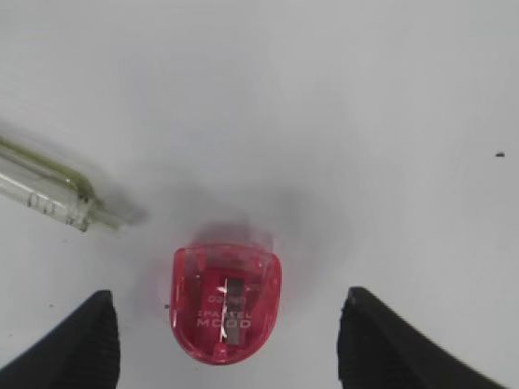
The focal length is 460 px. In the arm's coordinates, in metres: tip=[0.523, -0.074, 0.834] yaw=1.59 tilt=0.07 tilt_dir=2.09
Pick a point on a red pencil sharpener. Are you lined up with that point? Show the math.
Red pencil sharpener: pixel (224, 305)
Where the gripper would land: (218, 238)
Gap right in the picture ≈ 0.001 m
Gap up in the picture ≈ -0.018 m
Picture right, in the arm's axes = (cos(yaw), sin(yaw)) = (cos(1.59), sin(1.59)) = (-0.019, 1.000)
Picture up, in the arm's axes = (-sin(yaw), cos(yaw)) = (-1.000, -0.019)
Move = gap right × picture right + gap up × picture up = 0.001 × (-0.019, 1.000) + (-0.018) × (-1.000, -0.019) = (0.018, 0.001) m
Target = tip + move = (0.523, -0.074) + (0.018, 0.001) = (0.541, -0.073) m
Length of the move = √(0.018² + 0.001²) = 0.018 m
Lined up (within 0.02 m)? 0.018 < 0.02, so yes
